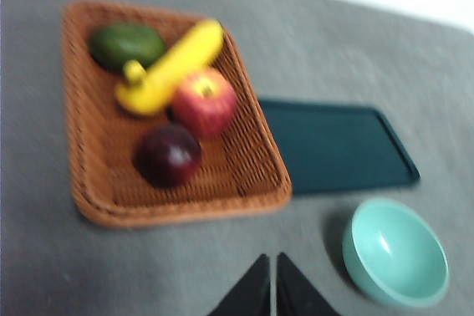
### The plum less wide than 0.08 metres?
Yes

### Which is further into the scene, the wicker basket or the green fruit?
The green fruit

